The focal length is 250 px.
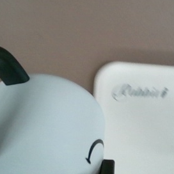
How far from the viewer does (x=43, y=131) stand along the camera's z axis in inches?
5.26

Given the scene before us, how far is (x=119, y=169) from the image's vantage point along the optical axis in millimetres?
417

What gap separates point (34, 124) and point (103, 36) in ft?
0.842

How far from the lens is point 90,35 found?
367mm

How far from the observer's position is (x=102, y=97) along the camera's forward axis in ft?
1.267

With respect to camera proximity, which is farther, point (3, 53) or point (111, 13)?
point (111, 13)

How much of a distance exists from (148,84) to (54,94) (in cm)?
25.7

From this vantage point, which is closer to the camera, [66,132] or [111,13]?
[66,132]

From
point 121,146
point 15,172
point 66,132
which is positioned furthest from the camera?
point 121,146

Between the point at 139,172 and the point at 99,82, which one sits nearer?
the point at 99,82

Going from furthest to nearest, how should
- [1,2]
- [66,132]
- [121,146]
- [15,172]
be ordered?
[121,146], [1,2], [66,132], [15,172]

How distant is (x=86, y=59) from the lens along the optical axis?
0.376 metres

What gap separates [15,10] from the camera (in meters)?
0.358

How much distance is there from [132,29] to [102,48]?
0.053m

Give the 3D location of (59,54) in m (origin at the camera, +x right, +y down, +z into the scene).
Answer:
(-0.039, -0.049, 0.373)

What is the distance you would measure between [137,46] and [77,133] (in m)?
0.258

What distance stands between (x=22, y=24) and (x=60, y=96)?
241mm

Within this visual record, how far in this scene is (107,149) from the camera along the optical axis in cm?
40.6

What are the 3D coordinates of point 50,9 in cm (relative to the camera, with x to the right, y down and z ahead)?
(-5.0, -11.0, 35.8)

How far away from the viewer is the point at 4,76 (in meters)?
0.152

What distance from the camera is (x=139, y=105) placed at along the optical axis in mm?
391

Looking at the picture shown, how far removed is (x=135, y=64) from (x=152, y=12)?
8.0 centimetres

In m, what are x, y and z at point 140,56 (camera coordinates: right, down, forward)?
(0.082, -0.048, 0.376)
